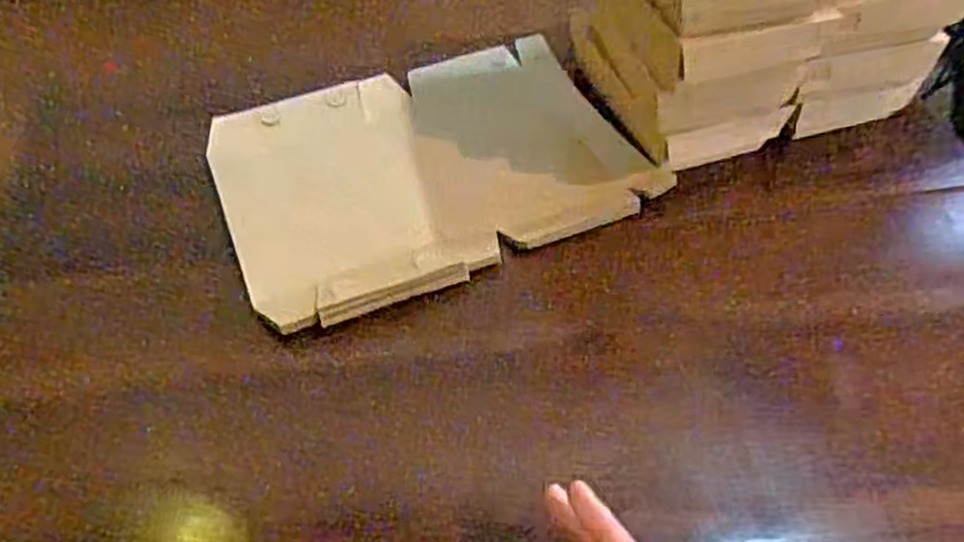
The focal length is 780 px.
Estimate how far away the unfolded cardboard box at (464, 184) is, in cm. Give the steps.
Edges: (252, 304), (676, 174)
Real span ≈ 36.4 cm
Span in pixels = √((676 - 252)² + (304 - 174)²) = 443 px
Distance from the camera = focal length · real span / span in pixels = 780 · 36.4 / 443 = 64.1 cm
